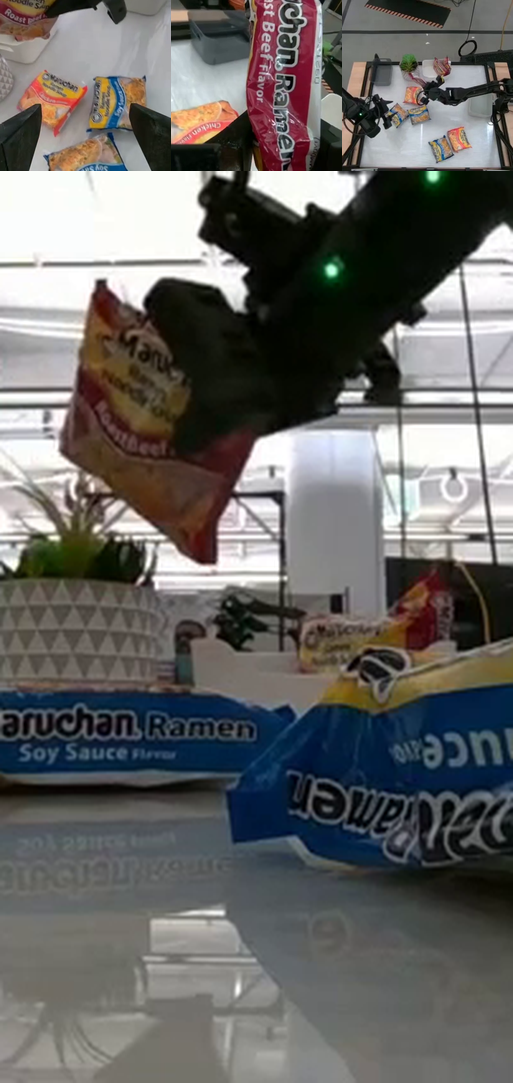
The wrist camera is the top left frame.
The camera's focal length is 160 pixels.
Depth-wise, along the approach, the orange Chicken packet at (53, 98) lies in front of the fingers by 0.22m.
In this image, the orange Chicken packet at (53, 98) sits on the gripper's left.
